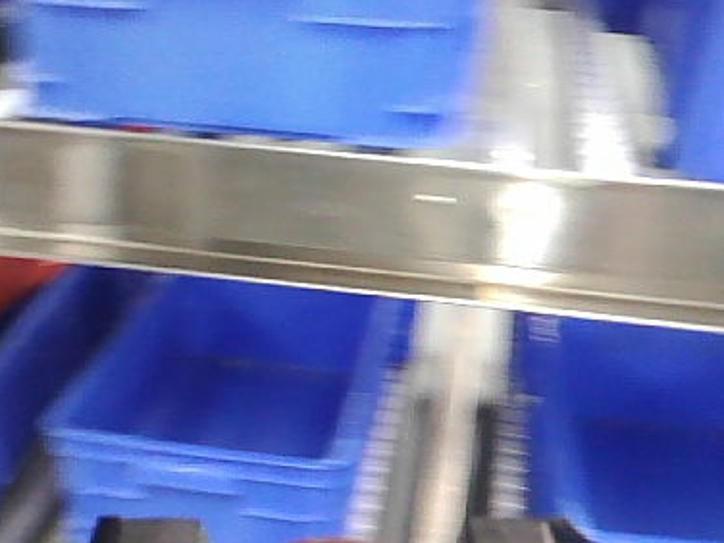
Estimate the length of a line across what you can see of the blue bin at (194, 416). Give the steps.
Real size ≈ 34.9 cm
Endpoints: (58, 401), (370, 436)
Size in pixels = √((370 − 58)² + (436 − 401)²) = 314 px
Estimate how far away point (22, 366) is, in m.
1.17
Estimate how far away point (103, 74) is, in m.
0.64
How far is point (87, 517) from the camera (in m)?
1.09
